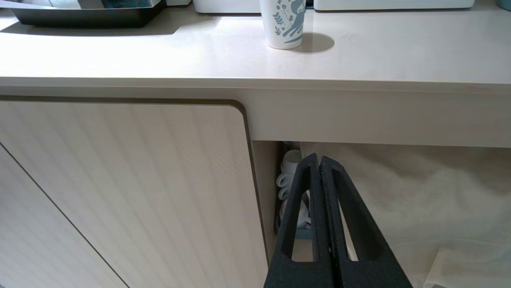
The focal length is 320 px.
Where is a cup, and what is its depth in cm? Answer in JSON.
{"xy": [277, 28], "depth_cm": 44.0}
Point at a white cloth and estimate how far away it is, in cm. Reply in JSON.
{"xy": [487, 213], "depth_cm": 68.9}
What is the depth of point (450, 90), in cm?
39.6
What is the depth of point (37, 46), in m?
0.497
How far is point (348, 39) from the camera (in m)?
0.485
